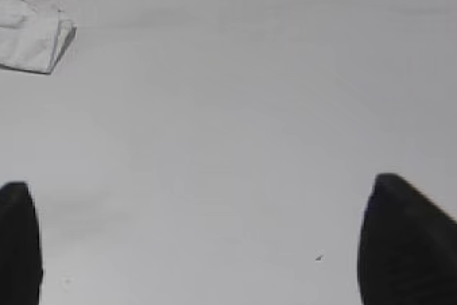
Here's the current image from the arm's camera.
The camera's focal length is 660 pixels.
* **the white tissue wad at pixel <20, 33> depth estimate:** 42 cm
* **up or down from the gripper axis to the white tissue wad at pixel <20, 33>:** down
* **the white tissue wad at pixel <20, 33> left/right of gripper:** left
